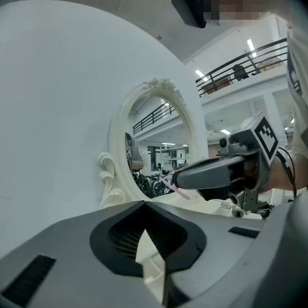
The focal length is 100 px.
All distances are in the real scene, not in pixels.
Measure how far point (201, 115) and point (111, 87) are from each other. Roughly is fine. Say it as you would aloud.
twenty-nine inches

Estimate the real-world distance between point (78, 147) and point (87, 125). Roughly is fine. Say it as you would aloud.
three inches

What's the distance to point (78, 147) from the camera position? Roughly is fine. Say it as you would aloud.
eleven inches

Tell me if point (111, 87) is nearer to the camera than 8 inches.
no

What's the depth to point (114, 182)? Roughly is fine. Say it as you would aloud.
twelve inches

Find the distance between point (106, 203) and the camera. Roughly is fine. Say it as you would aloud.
eleven inches

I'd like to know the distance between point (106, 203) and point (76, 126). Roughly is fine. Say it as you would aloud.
eleven inches

